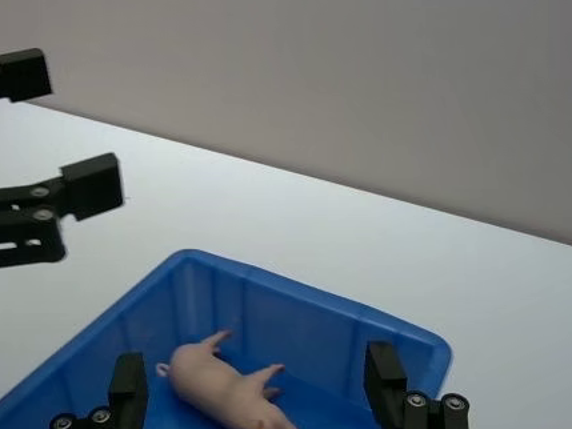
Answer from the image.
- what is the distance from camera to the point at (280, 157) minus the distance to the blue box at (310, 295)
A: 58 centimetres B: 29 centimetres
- B: 29 centimetres
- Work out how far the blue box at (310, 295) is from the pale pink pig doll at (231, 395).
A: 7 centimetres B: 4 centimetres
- A: 7 centimetres
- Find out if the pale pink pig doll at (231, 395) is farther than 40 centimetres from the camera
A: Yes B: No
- B: No
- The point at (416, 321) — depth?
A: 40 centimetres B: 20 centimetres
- A: 40 centimetres
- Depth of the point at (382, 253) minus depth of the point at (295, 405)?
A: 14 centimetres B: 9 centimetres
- A: 14 centimetres
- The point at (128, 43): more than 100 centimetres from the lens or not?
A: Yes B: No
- B: No
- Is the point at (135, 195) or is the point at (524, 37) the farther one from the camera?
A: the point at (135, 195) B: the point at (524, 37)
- A: the point at (135, 195)
